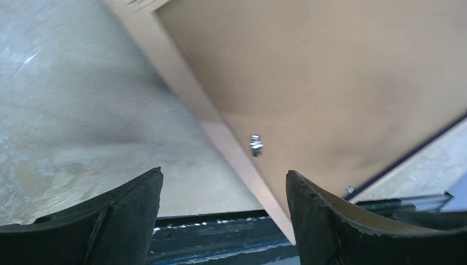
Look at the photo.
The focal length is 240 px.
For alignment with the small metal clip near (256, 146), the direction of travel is right.
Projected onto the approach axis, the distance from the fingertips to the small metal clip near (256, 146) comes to 5.2 cm.
